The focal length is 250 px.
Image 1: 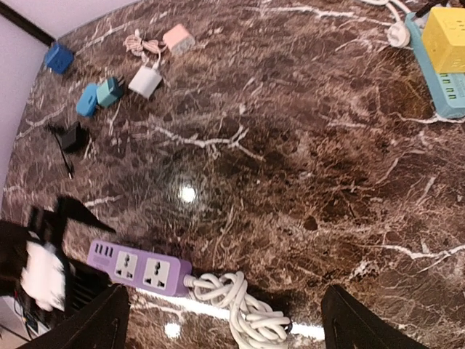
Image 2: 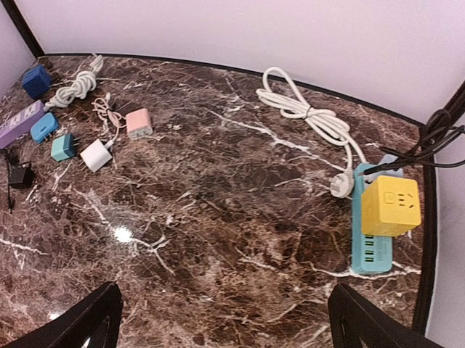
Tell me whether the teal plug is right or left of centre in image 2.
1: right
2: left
2
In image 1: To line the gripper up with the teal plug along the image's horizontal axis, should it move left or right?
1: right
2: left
2
